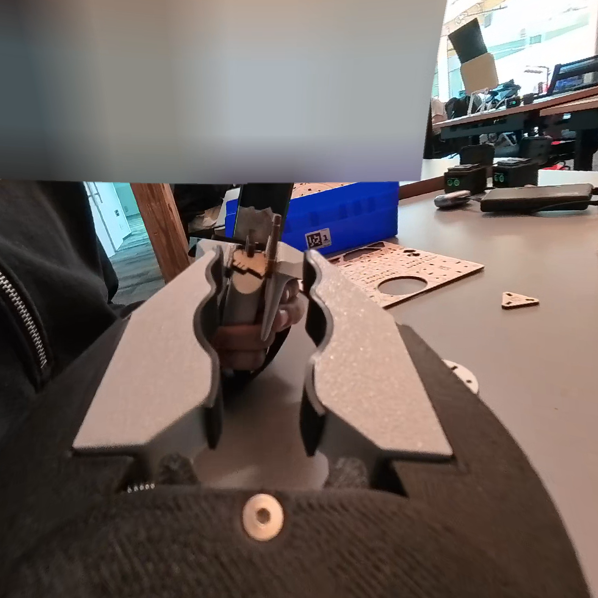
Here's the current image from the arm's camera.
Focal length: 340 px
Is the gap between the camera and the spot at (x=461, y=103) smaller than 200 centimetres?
Nope
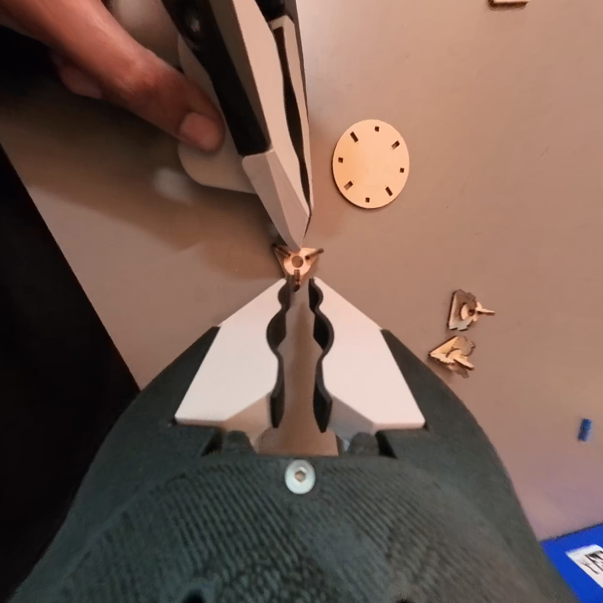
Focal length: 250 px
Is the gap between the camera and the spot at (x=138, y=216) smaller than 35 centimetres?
Yep
